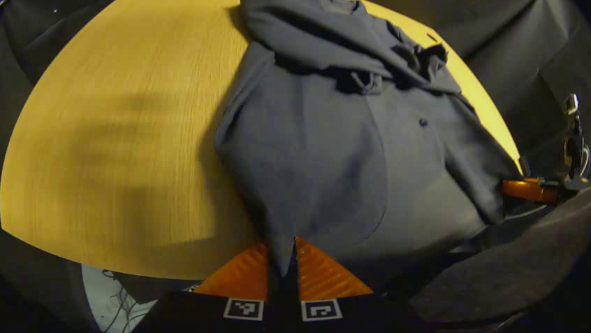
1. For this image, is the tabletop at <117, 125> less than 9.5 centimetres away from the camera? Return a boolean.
False
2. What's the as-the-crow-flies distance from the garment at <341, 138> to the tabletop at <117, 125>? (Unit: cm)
I'd say 23 centimetres.
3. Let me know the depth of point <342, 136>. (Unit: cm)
The camera is 22 centimetres from point <342, 136>.
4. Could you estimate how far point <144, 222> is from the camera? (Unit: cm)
Looks like 15 centimetres.
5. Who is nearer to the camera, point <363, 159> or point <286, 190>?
Point <286, 190> is closer.
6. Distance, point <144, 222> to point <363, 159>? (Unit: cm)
It's about 21 centimetres.
